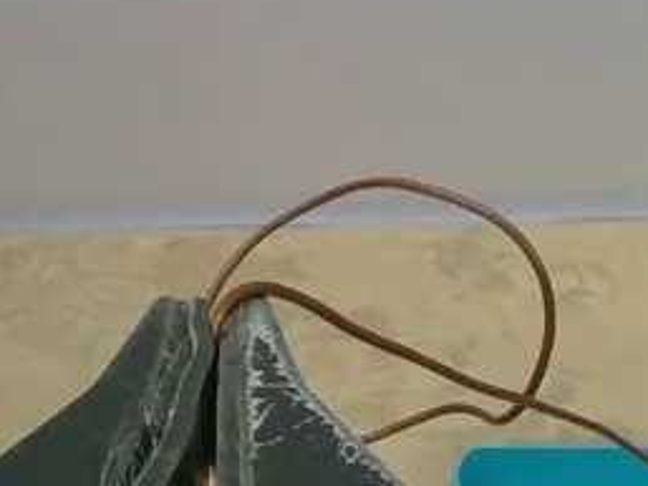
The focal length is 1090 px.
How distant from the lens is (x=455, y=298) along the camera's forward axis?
81.1 cm

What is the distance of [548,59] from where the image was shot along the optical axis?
2.433 feet

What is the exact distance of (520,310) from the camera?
80.5 cm

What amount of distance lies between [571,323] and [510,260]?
68 mm

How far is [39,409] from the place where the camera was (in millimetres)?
755

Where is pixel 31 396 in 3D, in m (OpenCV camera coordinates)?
(-0.205, 0.106, 0.760)

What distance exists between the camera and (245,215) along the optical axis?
33.80 inches

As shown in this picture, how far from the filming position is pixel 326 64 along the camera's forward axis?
741 mm

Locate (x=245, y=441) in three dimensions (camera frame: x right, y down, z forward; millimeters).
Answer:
(-7, 16, 92)

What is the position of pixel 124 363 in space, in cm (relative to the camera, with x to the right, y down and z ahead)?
(-2.1, 1.2, 11.4)

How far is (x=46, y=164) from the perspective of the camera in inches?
31.86

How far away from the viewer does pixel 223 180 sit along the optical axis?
82.7 cm

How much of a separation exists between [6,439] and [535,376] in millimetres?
364

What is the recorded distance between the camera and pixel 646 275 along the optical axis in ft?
2.71

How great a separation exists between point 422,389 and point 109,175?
0.28 meters
